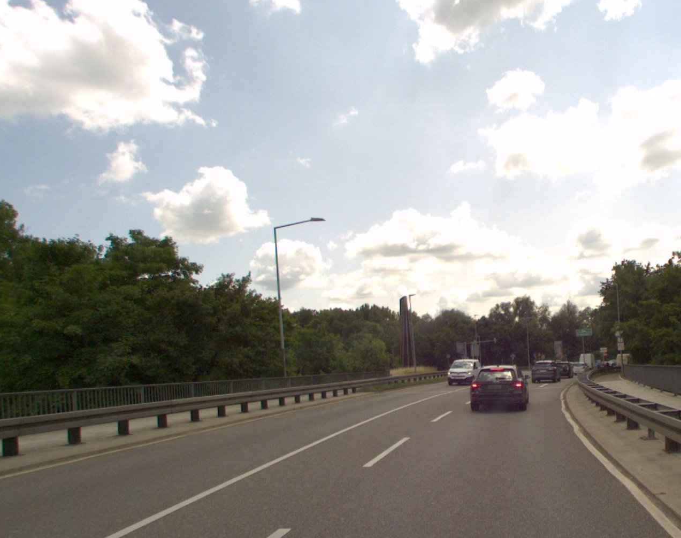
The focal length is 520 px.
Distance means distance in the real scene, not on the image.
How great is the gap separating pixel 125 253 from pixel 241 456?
912 inches

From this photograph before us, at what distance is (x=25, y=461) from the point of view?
9.45 metres

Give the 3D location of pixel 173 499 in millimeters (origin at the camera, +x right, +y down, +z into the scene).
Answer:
(-1905, 2666, 6308)

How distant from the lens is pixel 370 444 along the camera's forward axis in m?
9.75

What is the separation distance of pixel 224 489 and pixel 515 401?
10.2 metres

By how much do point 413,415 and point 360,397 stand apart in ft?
33.0

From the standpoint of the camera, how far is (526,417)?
13043mm

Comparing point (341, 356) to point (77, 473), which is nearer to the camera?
point (77, 473)

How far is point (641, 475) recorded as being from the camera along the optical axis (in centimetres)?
549

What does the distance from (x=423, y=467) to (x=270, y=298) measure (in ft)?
81.2

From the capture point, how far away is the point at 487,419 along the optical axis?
43.0 ft

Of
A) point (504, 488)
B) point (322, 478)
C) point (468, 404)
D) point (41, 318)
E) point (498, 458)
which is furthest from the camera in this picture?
point (41, 318)

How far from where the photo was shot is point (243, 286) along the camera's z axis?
103 ft

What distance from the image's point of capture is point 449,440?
965 cm

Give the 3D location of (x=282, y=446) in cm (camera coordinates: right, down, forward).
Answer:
(-108, 337, 1009)

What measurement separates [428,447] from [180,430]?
22.4ft

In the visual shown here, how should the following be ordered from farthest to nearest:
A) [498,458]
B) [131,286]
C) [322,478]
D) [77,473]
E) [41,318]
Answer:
[131,286], [41,318], [77,473], [498,458], [322,478]

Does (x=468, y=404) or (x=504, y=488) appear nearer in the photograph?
(x=504, y=488)

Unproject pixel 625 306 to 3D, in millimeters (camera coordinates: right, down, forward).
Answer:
(24783, 2838, 41440)

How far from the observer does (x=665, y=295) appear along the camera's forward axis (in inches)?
1567

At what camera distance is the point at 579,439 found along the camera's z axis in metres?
8.88

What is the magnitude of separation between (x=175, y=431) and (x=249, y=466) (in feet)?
19.0
